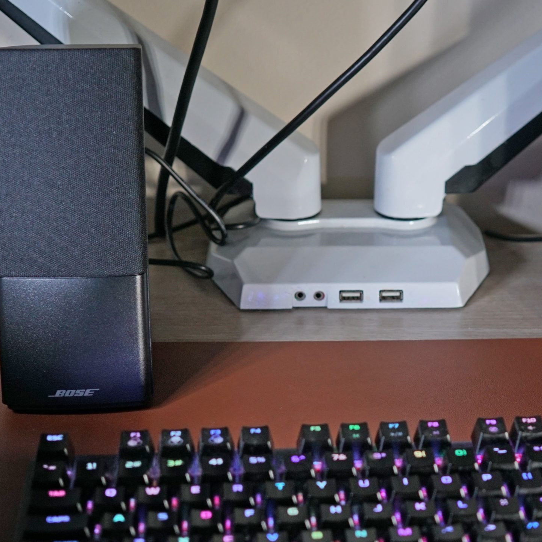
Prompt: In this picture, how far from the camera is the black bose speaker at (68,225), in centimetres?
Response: 67.8cm

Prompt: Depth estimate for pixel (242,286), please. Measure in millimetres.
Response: 841mm

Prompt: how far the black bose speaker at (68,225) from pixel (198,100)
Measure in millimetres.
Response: 207mm

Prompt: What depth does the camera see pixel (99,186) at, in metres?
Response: 0.673m

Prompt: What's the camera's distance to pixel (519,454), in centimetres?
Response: 62.4cm

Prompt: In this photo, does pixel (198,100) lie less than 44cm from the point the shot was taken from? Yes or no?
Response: no

